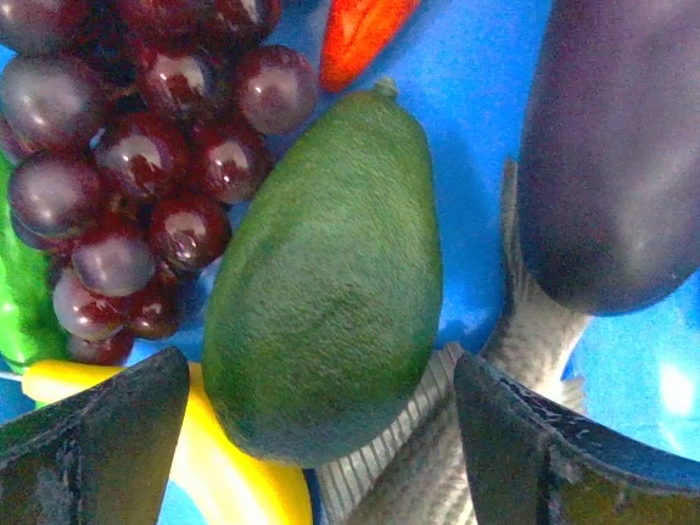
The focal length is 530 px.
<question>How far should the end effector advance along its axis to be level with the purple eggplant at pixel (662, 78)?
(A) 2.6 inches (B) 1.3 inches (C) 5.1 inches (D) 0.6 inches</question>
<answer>D</answer>
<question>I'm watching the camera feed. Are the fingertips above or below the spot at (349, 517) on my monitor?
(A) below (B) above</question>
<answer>B</answer>
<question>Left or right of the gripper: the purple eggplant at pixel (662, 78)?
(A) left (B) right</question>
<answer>B</answer>
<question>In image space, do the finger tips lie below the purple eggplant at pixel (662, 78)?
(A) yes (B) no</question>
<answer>A</answer>
